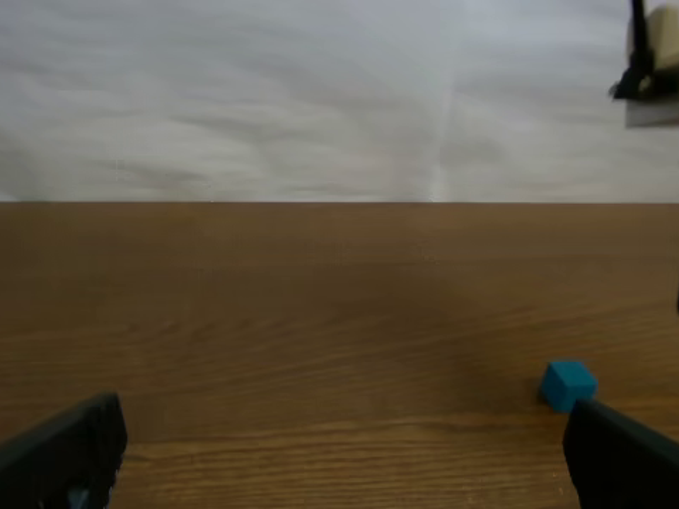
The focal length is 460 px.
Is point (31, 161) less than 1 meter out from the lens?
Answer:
yep
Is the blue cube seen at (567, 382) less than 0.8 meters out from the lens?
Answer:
yep
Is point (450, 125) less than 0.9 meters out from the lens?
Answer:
yep
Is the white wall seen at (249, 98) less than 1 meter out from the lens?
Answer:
yep
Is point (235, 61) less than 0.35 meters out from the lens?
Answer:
nope
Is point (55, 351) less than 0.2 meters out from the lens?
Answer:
nope
